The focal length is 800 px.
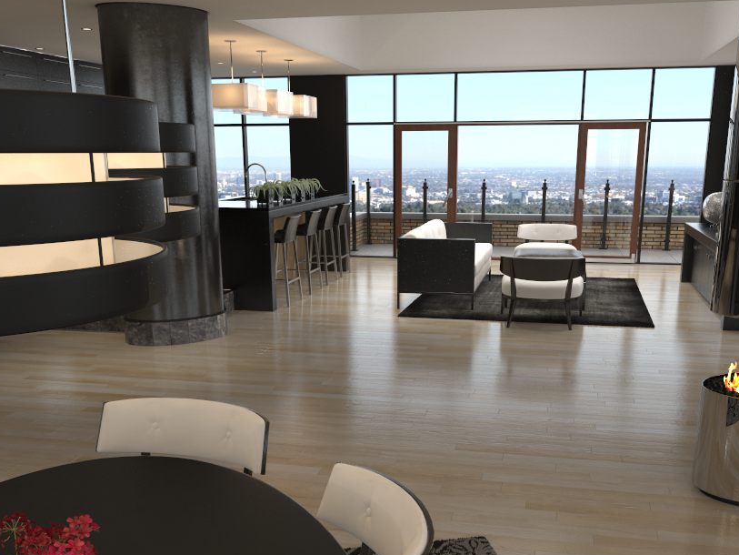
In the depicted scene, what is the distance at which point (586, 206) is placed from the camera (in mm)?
11891

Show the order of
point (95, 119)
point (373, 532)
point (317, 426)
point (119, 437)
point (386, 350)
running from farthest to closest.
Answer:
1. point (386, 350)
2. point (317, 426)
3. point (119, 437)
4. point (373, 532)
5. point (95, 119)

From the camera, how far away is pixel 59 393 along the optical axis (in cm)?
557

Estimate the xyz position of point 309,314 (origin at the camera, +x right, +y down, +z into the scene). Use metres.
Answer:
(-0.62, 0.38, 8.32)

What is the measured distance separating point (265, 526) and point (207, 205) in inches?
217

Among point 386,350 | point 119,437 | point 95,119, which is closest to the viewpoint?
point 95,119

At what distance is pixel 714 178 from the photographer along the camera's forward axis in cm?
1148

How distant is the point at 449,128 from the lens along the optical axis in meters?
12.3

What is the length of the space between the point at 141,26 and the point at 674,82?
7836 mm

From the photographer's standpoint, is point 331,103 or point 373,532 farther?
point 331,103

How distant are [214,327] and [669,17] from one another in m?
7.48

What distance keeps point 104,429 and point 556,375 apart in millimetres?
3990

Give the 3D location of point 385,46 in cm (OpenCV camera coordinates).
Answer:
(24, -322, 1179)

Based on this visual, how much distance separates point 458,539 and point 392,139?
9790 mm

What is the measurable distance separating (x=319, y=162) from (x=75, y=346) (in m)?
6.51

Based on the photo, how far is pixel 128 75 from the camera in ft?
21.8

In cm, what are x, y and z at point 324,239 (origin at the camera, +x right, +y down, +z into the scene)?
(-56, -46, 1011)

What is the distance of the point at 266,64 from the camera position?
1107 cm

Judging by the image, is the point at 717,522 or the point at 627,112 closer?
the point at 717,522

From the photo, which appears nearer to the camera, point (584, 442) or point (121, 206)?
point (121, 206)

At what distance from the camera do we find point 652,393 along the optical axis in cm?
545

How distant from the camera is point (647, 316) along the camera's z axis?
8011 millimetres

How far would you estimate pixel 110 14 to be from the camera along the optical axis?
6.59 meters
